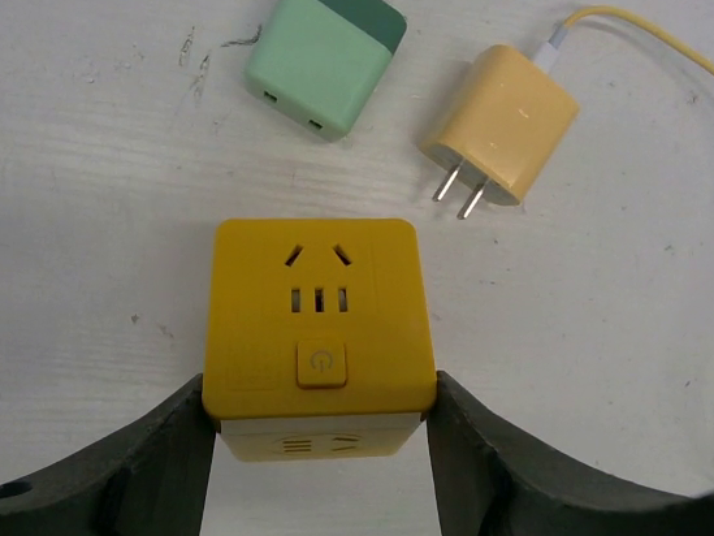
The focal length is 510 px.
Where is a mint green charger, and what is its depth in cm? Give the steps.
Position in the image: (325, 57)
Edges: (270, 19), (378, 82)
Span in pixels = sqrt((378 - 270)^2 + (82 - 19)^2) = 125 px
Real span: about 3.9 cm
Distance from the camera = focal length * real span / span in pixels = 510 * 3.9 / 125 = 15.9 cm
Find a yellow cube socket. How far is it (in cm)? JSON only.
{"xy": [316, 319], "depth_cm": 13.1}
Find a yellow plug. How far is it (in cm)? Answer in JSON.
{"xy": [502, 124], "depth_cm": 18.0}
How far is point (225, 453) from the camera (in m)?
0.204
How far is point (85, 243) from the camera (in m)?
0.180
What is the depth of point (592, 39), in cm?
21.0
